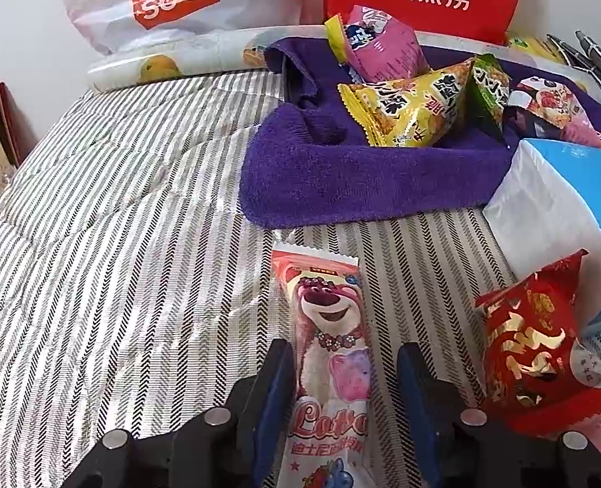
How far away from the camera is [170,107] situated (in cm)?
27.2

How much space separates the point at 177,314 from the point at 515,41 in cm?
49.5

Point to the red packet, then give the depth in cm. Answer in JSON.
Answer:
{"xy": [532, 351], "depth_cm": 8.4}

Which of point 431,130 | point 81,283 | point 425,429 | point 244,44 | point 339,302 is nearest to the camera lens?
point 425,429

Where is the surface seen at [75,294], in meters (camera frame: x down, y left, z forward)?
(0.023, 0.114, 0.147)

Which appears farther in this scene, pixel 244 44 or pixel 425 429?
pixel 244 44

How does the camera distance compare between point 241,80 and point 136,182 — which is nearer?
point 136,182

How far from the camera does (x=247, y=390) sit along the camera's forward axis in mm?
91

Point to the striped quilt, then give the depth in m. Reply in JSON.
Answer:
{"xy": [85, 266], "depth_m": 0.157}

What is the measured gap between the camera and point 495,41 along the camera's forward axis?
0.328m

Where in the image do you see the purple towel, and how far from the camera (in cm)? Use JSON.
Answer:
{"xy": [351, 176], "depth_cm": 15.3}

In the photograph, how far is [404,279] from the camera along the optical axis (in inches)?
5.81

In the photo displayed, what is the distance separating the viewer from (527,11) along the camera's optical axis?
14.60 inches

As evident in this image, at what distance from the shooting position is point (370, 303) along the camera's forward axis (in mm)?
140

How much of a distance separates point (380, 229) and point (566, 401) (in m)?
0.115

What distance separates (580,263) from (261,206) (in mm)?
137

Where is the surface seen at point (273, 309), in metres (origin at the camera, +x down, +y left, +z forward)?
(0.026, 0.011, 0.140)

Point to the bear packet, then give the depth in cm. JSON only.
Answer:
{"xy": [329, 397], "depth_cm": 10.1}

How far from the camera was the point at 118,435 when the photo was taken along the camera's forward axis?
0.222 ft

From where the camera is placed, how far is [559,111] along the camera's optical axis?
0.175m
